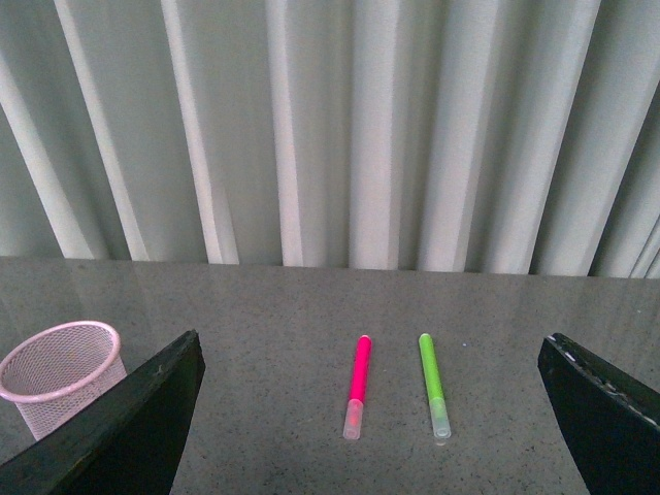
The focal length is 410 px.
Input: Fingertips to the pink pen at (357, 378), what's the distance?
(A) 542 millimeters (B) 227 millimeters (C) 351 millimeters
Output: C
